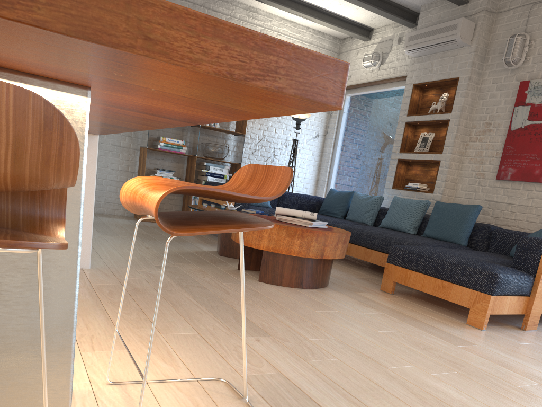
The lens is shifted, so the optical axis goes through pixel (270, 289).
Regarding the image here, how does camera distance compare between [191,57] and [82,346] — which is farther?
[82,346]

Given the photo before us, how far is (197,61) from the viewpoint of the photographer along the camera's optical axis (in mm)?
627

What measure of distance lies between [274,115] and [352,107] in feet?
21.8

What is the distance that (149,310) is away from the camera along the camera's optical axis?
92.8 inches

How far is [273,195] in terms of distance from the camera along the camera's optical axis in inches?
47.0

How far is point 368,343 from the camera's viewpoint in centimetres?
237

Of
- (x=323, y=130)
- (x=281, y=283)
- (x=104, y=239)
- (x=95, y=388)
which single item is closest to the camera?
(x=95, y=388)

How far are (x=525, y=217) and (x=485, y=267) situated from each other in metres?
1.88

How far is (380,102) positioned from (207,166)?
102 inches

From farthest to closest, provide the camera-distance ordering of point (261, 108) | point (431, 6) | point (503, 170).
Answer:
point (431, 6) > point (503, 170) > point (261, 108)

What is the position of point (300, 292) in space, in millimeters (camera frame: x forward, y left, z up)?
(3311, -211, -19)

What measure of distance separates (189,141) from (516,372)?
5.32 m

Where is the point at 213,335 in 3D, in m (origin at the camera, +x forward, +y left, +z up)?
(2.14, 0.27, -0.21)

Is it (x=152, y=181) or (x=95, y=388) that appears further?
(x=95, y=388)

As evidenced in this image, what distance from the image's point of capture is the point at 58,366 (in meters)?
1.04

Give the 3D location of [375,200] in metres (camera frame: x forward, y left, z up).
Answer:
(5.59, -1.27, 1.08)

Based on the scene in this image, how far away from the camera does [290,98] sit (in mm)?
723

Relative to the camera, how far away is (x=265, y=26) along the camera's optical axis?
6.51 meters

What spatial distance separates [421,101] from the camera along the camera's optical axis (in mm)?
5690

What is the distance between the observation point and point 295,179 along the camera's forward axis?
738cm

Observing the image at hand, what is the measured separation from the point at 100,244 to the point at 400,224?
10.2 ft

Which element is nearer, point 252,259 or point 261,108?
point 261,108

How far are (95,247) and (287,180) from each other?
2.95m
